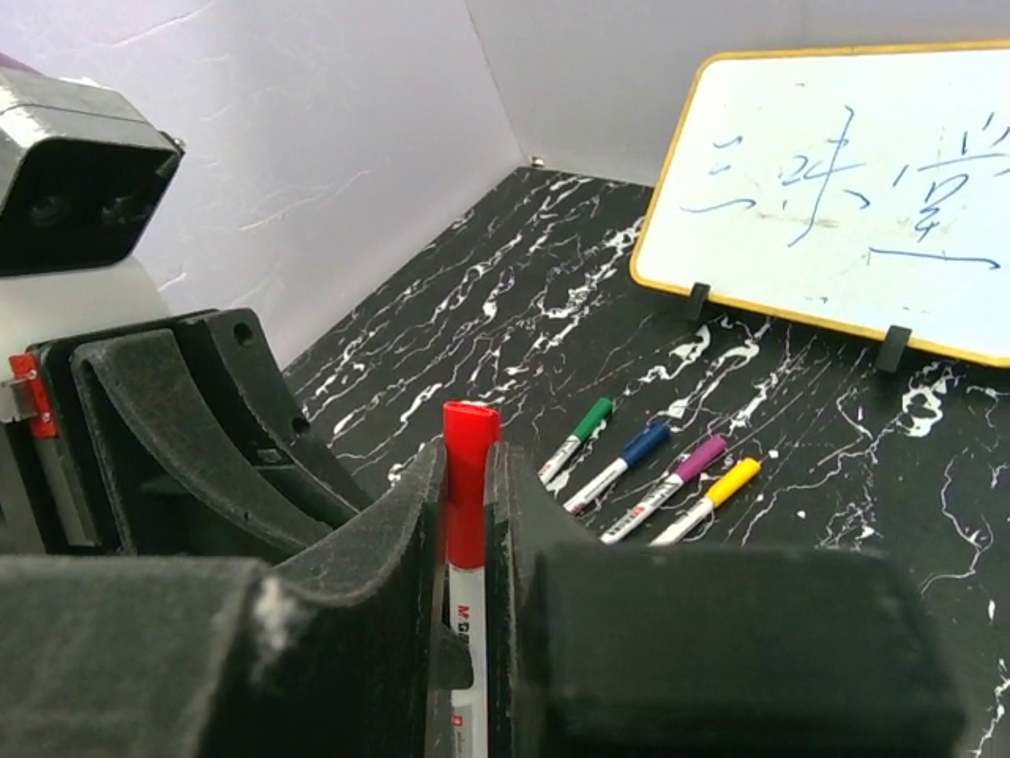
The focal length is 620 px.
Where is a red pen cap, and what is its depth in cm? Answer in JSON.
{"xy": [471, 427], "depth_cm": 14.4}
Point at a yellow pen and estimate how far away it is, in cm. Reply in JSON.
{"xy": [748, 466], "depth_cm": 41.2}
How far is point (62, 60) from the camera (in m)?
0.513
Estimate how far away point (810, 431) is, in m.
0.425
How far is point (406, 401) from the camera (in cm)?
59.3
